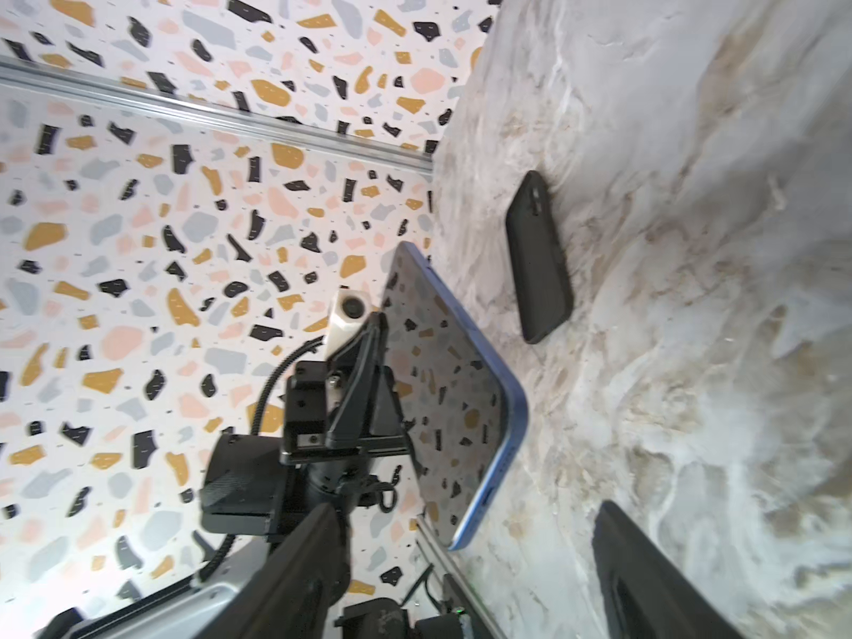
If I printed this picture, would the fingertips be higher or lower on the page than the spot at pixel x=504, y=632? higher
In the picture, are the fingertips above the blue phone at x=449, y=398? no
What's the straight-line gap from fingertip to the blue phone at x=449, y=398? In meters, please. 0.052 m
